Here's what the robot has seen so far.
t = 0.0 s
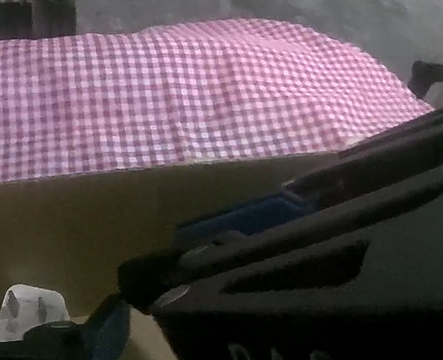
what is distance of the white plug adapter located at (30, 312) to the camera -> The camera is separated from the white plug adapter located at (30, 312) by 16.2 cm.
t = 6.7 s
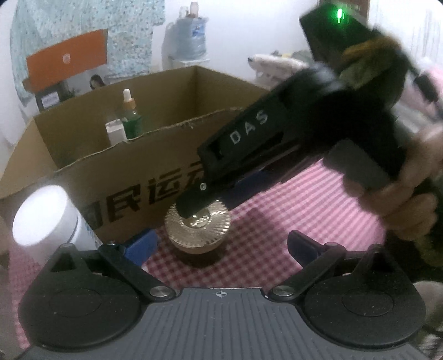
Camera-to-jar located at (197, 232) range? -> The jar located at (197, 232) appears at a camera distance of 15.3 cm.
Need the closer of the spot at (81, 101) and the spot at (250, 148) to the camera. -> In the comparison between the spot at (81, 101) and the spot at (250, 148), the closer to the camera is the spot at (250, 148).
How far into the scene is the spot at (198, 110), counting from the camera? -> The range from the camera to the spot at (198, 110) is 38.1 cm.
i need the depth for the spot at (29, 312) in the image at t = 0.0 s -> Along the camera's viewing axis, the spot at (29, 312) in the image at t = 0.0 s is 16.2 cm out.
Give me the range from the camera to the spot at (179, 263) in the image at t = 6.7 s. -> The spot at (179, 263) in the image at t = 6.7 s is at a depth of 17.7 cm.
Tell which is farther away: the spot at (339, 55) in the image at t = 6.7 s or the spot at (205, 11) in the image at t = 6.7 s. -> Between the spot at (205, 11) in the image at t = 6.7 s and the spot at (339, 55) in the image at t = 6.7 s, the one that lies farther from the camera is the spot at (205, 11) in the image at t = 6.7 s.
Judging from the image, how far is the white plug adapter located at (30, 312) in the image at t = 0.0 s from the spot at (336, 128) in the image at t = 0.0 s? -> The spot at (336, 128) in the image at t = 0.0 s lies at a distance from the white plug adapter located at (30, 312) in the image at t = 0.0 s of about 24.9 cm.
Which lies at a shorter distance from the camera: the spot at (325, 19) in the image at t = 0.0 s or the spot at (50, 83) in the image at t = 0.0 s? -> Of the spot at (325, 19) in the image at t = 0.0 s and the spot at (50, 83) in the image at t = 0.0 s, the one in front from the camera's view is the spot at (50, 83) in the image at t = 0.0 s.
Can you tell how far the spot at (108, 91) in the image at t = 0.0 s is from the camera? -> From the lens, the spot at (108, 91) in the image at t = 0.0 s is about 30.4 cm away.
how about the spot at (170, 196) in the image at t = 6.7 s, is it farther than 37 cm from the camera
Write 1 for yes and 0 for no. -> 0
